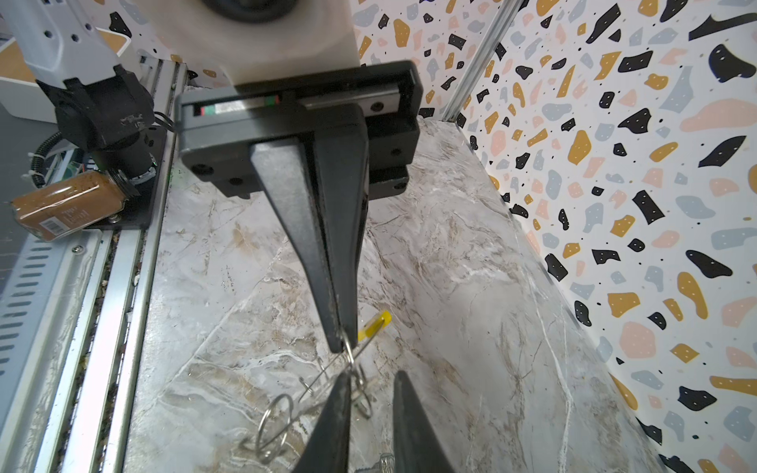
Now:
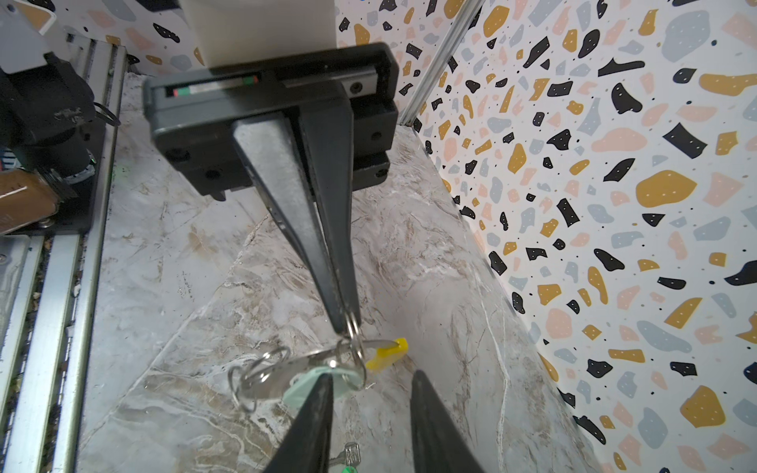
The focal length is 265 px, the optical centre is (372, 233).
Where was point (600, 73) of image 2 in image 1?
[691, 37]
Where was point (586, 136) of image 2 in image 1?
[673, 114]
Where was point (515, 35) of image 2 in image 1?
[575, 9]
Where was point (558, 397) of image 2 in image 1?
[638, 429]
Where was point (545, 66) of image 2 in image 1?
[615, 38]
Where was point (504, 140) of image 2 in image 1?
[563, 127]
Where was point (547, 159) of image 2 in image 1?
[618, 145]
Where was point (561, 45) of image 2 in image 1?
[636, 10]
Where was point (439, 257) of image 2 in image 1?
[486, 259]
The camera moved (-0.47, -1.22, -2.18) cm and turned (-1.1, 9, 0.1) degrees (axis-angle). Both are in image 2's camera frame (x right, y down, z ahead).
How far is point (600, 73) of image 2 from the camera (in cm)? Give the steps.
In image 1: (691, 37)
Lens distortion: small, but non-square pixels can throw off triangulation
Estimated depth ≈ 49.4 cm
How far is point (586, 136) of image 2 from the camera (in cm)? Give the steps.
In image 1: (673, 114)
Lens distortion: small
Without the rotation = (673, 114) rotated by (1.1, -9, -0.1) degrees = (593, 125)
Disparity in y = 125 − 136 = -11 px
Pixels from centre = 125 − 233 = -108 px
Depth = (focal length × move down − pixels from centre × move ahead) / disparity = (265 × (-1.22) − (-108) × (-2.18)) / (-11) = (-323.3 − 235.44) / (-11) = -558.74 / (-11) = 50.8 cm
